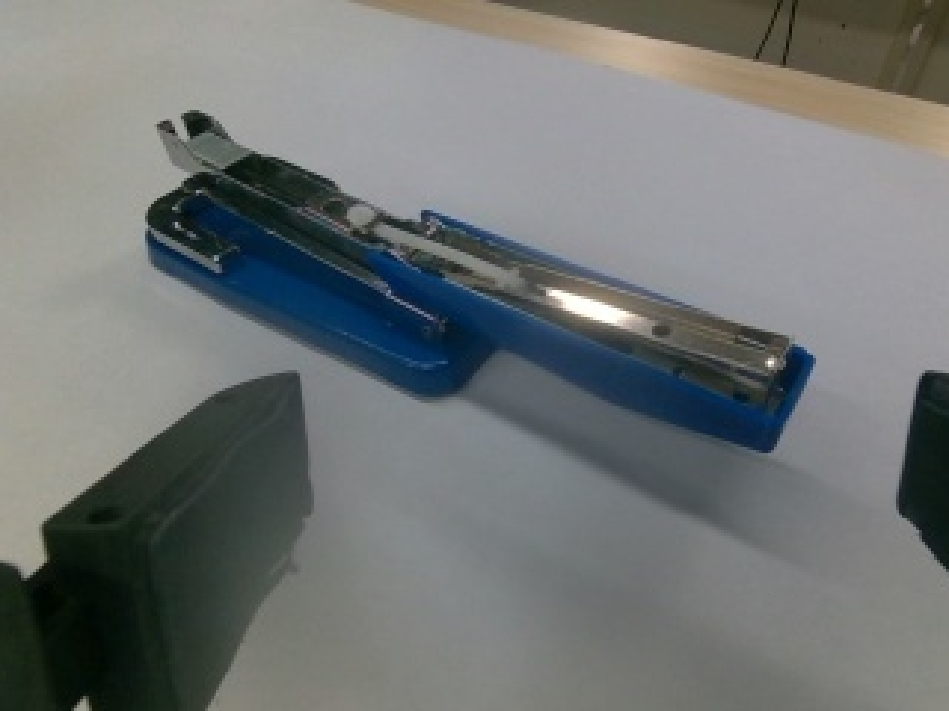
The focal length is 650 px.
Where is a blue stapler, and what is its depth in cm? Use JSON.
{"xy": [413, 294], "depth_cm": 17.4}
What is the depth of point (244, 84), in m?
0.319
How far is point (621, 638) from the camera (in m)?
0.133
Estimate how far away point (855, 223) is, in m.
0.233
